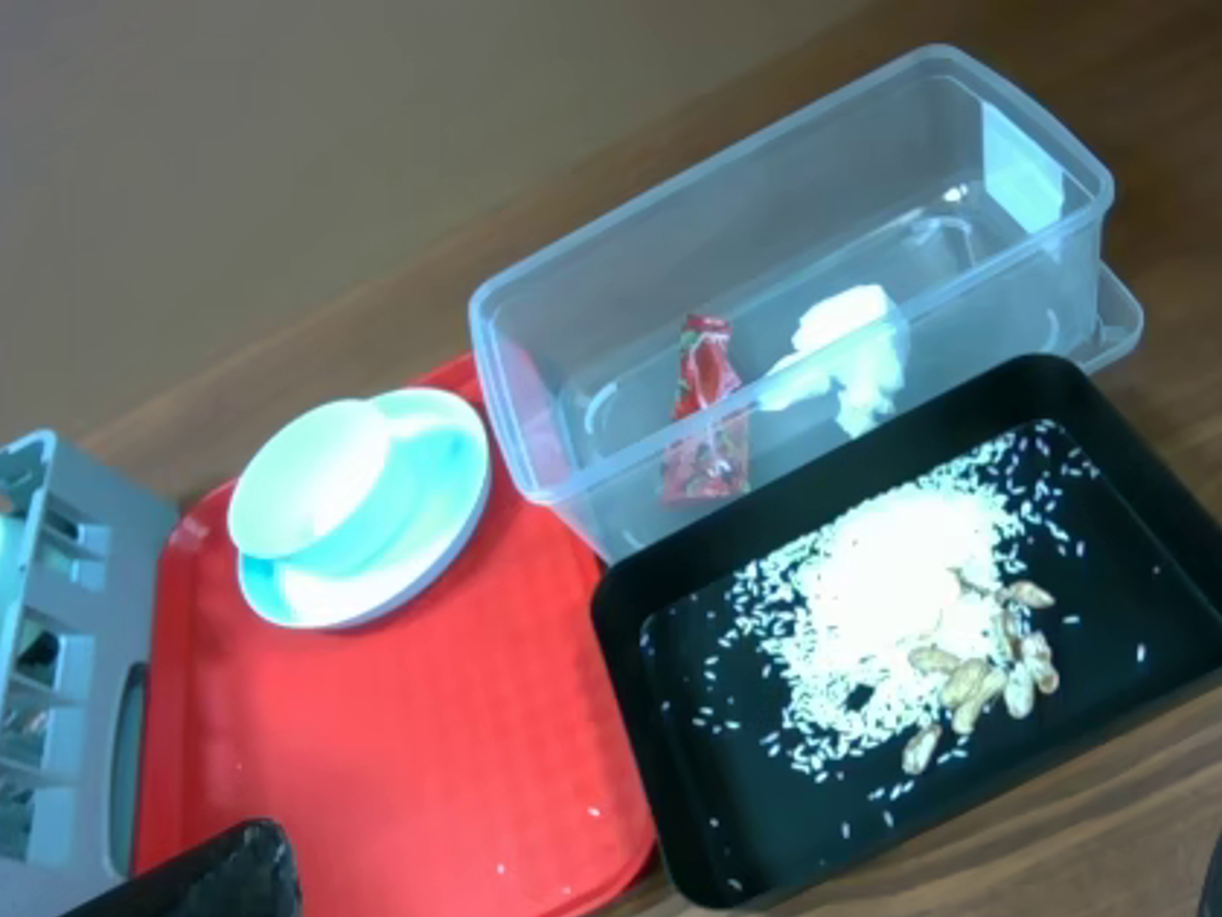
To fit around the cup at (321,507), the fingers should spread 0.106 meters.
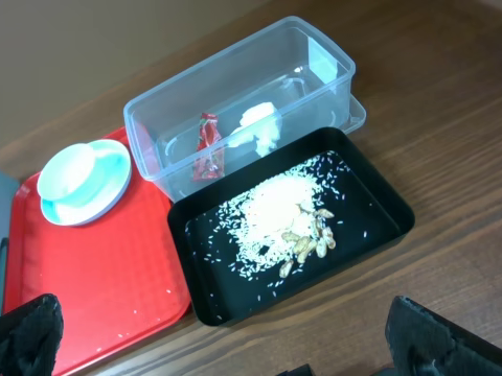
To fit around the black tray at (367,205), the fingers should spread 0.183 meters.
